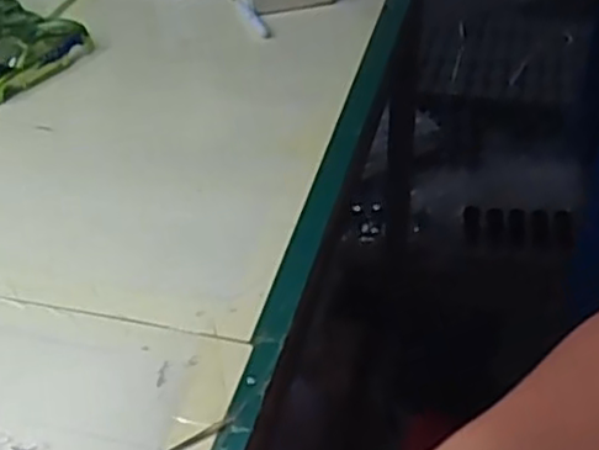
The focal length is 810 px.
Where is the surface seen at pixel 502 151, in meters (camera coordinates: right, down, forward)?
(0.334, -0.123, 1.391)

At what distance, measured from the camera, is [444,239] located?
120.9 cm

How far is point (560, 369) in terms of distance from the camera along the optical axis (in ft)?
1.183

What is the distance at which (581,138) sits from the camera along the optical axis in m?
1.327

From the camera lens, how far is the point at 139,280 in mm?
484

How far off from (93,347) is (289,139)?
9.12 inches

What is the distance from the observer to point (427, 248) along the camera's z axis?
3.955 feet

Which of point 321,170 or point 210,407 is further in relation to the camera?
point 321,170

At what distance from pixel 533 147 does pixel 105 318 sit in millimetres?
1062

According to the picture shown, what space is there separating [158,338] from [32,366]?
0.231 ft

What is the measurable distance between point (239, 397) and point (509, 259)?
850 millimetres

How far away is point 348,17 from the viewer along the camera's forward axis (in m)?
0.769

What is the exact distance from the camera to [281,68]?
2.311 feet

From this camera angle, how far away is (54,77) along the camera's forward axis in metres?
0.684

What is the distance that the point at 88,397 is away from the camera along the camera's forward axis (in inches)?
16.27

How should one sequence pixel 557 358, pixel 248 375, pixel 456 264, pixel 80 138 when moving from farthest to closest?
pixel 456 264, pixel 80 138, pixel 248 375, pixel 557 358

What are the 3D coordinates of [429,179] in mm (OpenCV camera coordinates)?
(198, -70, 1275)

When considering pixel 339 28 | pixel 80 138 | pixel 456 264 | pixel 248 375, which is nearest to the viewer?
pixel 248 375

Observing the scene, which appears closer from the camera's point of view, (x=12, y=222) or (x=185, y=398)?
(x=185, y=398)

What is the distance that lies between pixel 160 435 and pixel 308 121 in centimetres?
29.9

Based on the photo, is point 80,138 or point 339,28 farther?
point 339,28

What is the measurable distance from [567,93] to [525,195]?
1.246 feet

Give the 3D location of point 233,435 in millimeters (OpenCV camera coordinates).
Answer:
(-32, 103, 395)
